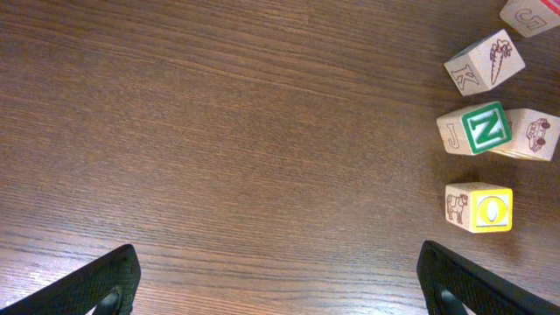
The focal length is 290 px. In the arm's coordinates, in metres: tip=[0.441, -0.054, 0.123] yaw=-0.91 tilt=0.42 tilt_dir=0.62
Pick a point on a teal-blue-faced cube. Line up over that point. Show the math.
Teal-blue-faced cube: at (473, 127)
Spot straight below the gripper: (276, 195)
Gap right in the picture ≈ 0.137 m
Gap up in the picture ≈ 0.053 m
Picture right, in the arm's axes = (cos(yaw), sin(yaw)) = (cos(-0.91), sin(-0.91)) = (0.614, -0.790)
Picture up, in the arm's axes = (-sin(yaw), cos(yaw)) = (0.790, 0.614)
Move = gap right × picture right + gap up × picture up = 0.137 × (0.614, -0.790) + 0.053 × (0.790, 0.614) = (0.126, -0.076) m
New position = tip + move = (0.441, -0.054) + (0.126, -0.076) = (0.567, -0.130) m
Distance to move = √(0.126² + (-0.076)²) = 0.147 m
Already lined up (within 0.02 m)? 0.147 ≥ 0.02, so no
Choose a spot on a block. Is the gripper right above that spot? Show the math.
Block: at (488, 61)
Spot straight below the gripper: (276, 195)
Gap right in the picture ≈ 0.144 m
Gap up in the picture ≈ 0.099 m
Picture right, in the arm's axes = (cos(yaw), sin(yaw)) = (cos(-0.91), sin(-0.91)) = (0.614, -0.790)
Picture up, in the arm's axes = (-sin(yaw), cos(yaw)) = (0.790, 0.614)
Move = gap right × picture right + gap up × picture up = 0.144 × (0.614, -0.790) + 0.099 × (0.790, 0.614) = (0.167, -0.053) m
New position = tip + move = (0.441, -0.054) + (0.167, -0.053) = (0.608, -0.107) m
Distance to move = √(0.167² + (-0.053)²) = 0.175 m
Lined up (within 0.02 m)? 0.175 ≥ 0.02, so no
